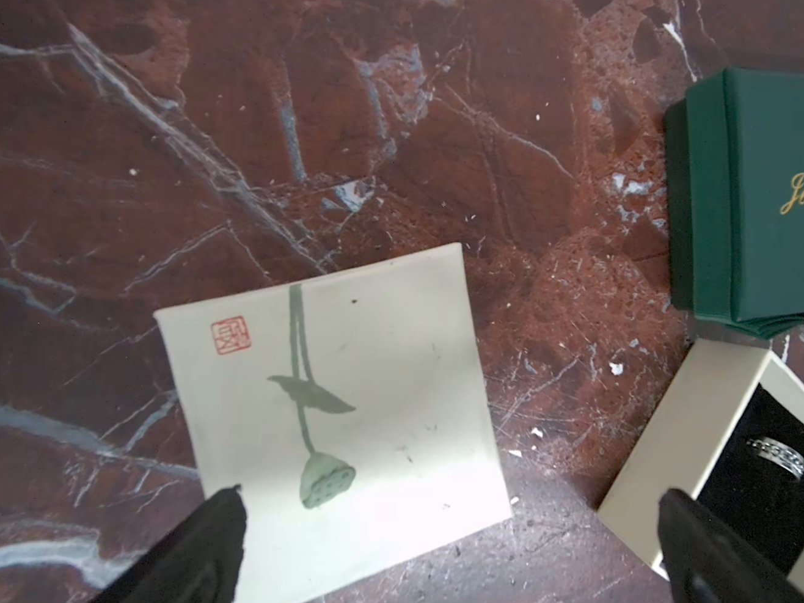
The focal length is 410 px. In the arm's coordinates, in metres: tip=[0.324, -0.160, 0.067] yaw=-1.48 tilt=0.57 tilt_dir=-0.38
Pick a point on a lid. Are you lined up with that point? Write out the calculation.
Lid: pixel (341, 424)
Going straight down, the gripper lands at: (424, 456)
Offset right in the picture ≈ -0.025 m
Offset up in the picture ≈ 0.011 m
Picture right, in the arm's axes = (cos(yaw), sin(yaw)) = (cos(-1.48), sin(-1.48)) = (0.091, -0.996)
Picture up, in the arm's axes = (-sin(yaw), cos(yaw)) = (0.996, 0.091)
Move = offset right * picture right + offset up * picture up = -0.025 * (0.091, -0.996) + 0.011 * (0.996, 0.091) = (0.009, 0.026) m
Target = tip + move = (0.324, -0.160) + (0.009, 0.026) = (0.333, -0.134) m
Length of the move = sqrt(0.009^2 + 0.026^2) = 0.028 m
Lined up (within 0.02 m)? 0.028 >= 0.02, so no
